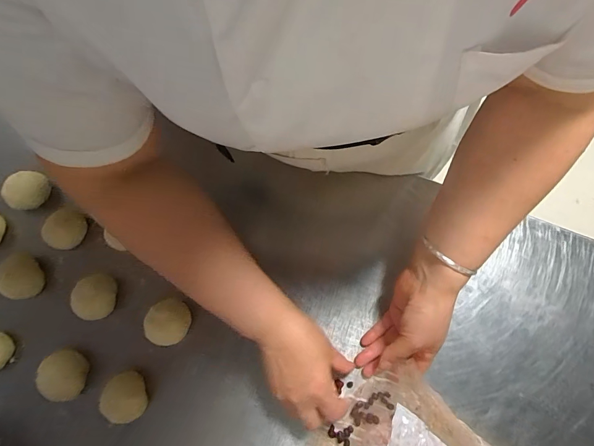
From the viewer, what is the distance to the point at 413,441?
31.2 centimetres

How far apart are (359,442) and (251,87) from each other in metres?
0.411

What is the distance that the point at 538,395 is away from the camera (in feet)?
1.398

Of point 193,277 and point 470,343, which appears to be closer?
point 193,277

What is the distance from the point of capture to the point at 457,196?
1.129 ft

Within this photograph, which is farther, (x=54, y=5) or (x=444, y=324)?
(x=444, y=324)

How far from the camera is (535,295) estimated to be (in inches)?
18.05

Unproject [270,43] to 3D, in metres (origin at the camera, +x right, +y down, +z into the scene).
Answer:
(-0.014, -0.099, 0.196)

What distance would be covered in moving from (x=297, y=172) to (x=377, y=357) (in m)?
0.364

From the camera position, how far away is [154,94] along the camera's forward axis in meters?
0.234

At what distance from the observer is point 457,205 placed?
34.1 cm

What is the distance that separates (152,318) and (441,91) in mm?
409

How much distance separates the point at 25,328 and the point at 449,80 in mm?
592

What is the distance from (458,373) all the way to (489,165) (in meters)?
0.272

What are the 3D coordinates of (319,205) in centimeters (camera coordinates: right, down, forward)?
(4.2, -3.2, 64.2)

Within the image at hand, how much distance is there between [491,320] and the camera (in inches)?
17.80

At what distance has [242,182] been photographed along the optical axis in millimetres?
667

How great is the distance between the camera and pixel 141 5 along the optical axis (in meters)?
0.181

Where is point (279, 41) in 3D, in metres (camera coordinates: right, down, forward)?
(-0.010, -0.101, 0.196)

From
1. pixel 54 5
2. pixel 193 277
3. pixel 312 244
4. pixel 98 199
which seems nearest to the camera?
pixel 54 5

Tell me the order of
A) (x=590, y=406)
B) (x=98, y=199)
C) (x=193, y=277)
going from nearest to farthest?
(x=98, y=199)
(x=193, y=277)
(x=590, y=406)

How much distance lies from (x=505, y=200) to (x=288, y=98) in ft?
0.737

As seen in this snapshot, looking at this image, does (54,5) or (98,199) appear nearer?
(54,5)
